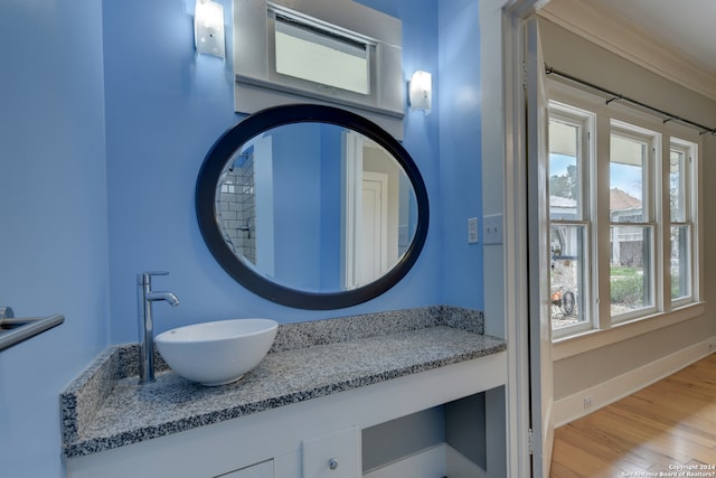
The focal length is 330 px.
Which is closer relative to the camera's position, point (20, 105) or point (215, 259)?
point (20, 105)

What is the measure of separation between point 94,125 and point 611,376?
10.4 feet

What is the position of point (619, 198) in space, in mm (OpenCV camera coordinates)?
(2042, -315, 2584)

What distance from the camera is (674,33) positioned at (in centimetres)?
239

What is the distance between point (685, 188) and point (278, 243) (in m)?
3.85

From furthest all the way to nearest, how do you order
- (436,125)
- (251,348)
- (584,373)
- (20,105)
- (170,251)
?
1. (584,373)
2. (436,125)
3. (170,251)
4. (251,348)
5. (20,105)

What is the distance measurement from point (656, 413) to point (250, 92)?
9.91 feet

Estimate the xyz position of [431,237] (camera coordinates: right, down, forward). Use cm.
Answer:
(38, -1, 171)

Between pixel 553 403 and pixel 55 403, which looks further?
pixel 553 403

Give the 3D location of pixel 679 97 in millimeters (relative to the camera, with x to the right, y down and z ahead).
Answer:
(2795, -1225, 2873)

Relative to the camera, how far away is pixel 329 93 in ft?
4.80

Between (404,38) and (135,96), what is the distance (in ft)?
4.08

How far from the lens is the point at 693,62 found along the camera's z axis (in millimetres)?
2797

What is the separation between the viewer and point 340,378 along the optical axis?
1.02 meters

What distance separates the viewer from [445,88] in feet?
5.57

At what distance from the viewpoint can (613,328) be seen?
2.29 meters

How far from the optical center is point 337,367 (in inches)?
43.8

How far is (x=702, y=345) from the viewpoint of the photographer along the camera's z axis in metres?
3.13

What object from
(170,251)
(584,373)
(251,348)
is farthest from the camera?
(584,373)

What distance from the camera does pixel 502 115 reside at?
1.38 meters

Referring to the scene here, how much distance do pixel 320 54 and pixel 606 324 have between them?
2.47 meters

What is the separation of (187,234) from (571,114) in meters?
2.40

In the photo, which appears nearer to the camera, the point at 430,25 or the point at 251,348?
the point at 251,348
